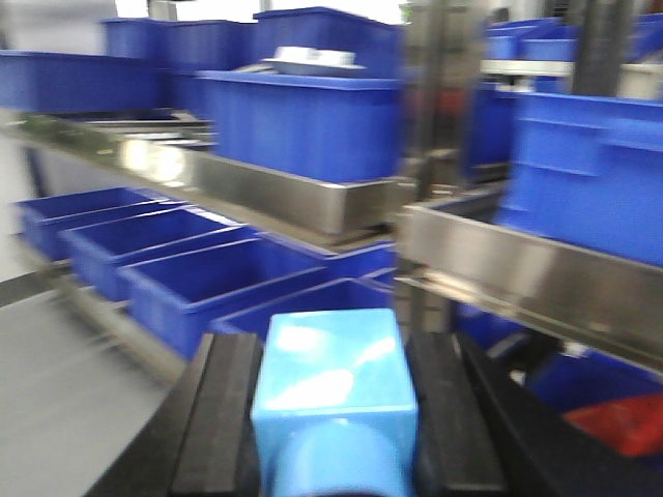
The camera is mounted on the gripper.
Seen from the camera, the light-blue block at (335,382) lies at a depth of 97 mm.
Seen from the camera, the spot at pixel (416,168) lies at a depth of 777 mm.
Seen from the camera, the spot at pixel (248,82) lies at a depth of 887 mm.
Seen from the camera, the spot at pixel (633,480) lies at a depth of 71 mm.
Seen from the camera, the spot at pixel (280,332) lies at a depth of 113 mm.
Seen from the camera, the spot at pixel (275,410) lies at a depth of 91 mm.
